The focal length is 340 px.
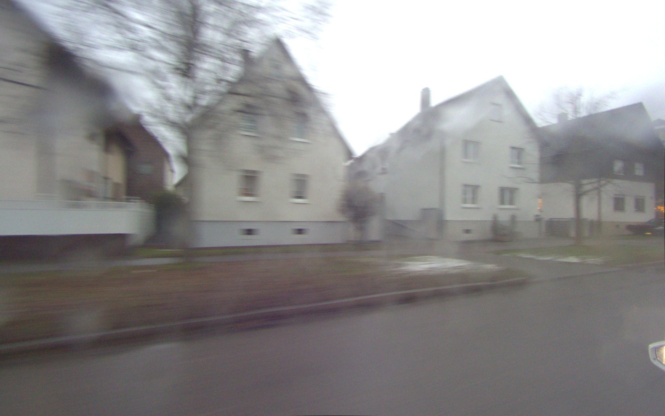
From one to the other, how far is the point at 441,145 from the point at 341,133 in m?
6.73

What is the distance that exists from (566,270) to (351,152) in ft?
36.2

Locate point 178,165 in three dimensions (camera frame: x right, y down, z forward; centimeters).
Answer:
(-376, -104, 818)

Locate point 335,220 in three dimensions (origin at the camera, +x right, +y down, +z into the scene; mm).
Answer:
(34, 481, 17376)

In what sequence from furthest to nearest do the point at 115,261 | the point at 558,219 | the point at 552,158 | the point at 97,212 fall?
the point at 558,219, the point at 552,158, the point at 97,212, the point at 115,261

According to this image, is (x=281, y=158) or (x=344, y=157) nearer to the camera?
(x=281, y=158)

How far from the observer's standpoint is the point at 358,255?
936 cm

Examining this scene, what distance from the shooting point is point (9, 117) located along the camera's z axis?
36.2ft

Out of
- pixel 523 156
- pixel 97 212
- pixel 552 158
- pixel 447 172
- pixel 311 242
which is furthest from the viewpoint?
pixel 523 156

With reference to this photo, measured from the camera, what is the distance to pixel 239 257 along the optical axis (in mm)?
8423

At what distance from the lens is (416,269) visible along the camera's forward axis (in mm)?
7645

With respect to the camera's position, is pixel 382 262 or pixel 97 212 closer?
pixel 382 262

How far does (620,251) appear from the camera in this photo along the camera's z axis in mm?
12106

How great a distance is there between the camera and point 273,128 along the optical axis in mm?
15704

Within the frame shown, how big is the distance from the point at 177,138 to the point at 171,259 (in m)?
2.79

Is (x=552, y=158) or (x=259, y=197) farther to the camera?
(x=552, y=158)

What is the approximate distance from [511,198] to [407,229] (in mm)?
7299

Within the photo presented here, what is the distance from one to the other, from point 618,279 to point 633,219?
2588 centimetres

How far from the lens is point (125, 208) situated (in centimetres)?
1150

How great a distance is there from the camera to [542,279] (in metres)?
7.96

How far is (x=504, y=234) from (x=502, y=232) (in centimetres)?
14

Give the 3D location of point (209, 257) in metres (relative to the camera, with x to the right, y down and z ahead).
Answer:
(-2.94, 1.05, 8.00)

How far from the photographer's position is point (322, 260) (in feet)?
26.9
